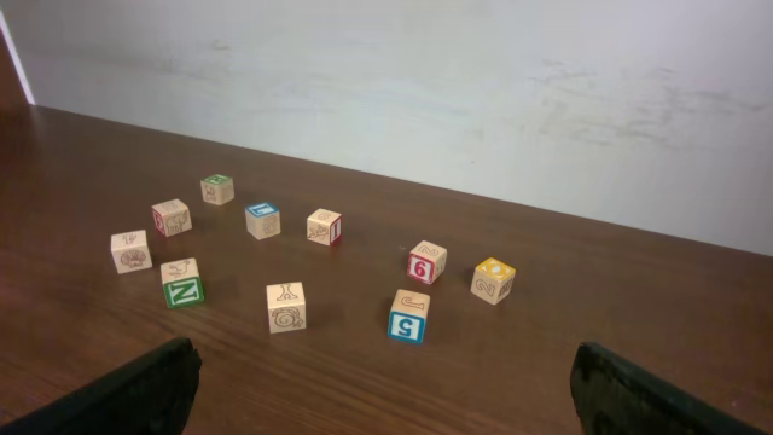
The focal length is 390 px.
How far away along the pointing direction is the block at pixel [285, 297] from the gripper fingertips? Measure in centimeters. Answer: 19.9 cm
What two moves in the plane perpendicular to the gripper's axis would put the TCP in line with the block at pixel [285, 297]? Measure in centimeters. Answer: 8.3 cm to the left, 12.8 cm down
